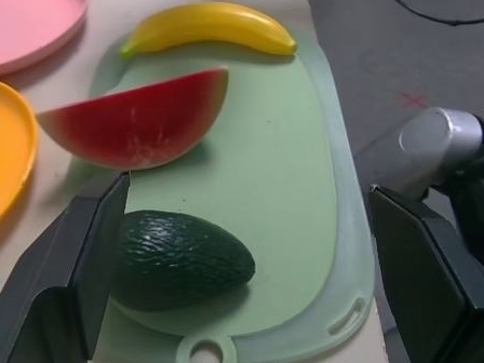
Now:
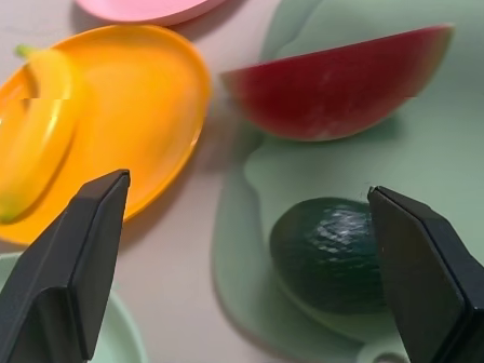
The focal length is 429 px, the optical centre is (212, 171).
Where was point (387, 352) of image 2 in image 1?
[202, 341]
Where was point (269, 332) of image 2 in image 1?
[101, 347]
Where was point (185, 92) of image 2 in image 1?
[14, 136]
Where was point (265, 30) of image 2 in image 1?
[92, 78]
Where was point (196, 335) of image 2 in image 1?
hidden
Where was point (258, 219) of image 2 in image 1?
hidden
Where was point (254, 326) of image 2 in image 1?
hidden
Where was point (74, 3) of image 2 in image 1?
out of view
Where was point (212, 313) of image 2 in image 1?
hidden
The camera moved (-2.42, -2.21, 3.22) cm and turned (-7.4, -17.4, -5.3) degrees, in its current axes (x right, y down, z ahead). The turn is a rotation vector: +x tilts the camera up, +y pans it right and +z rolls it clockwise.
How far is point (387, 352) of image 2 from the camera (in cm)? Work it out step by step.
Match in image 1: (202, 341)
Lens distortion: small
Without the rotation = (202, 341) rotated by (7.4, 17.4, 5.3) degrees = (320, 288)
Disparity in x = 320 − 387 = -67 px
Pixels from centre = 320 − 212 = 108 px
Depth = (focal length × move right − pixels from centre × move ahead) / disparity = (429 × (-2.42) − 108 × 3.22) / (-67) = (-1038.18 − 347.76) / (-67) = -1385.94 / (-67) = 20.7 cm
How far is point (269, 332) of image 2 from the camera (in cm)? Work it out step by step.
Match in image 1: (101, 347)
Lens distortion: small
Without the rotation = (101, 347) rotated by (7.4, 17.4, 5.3) degrees = (223, 276)
Disparity in y = 276 − 332 = -56 px
Pixels from centre = 276 − 171 = 105 px
Depth = (focal length × move down − pixels from centre × move ahead) / disparity = (429 × (-2.21) − 105 × 3.22) / (-56) = (-948.09 − 338.1) / (-56) = -1286.19 / (-56) = 23.0 cm
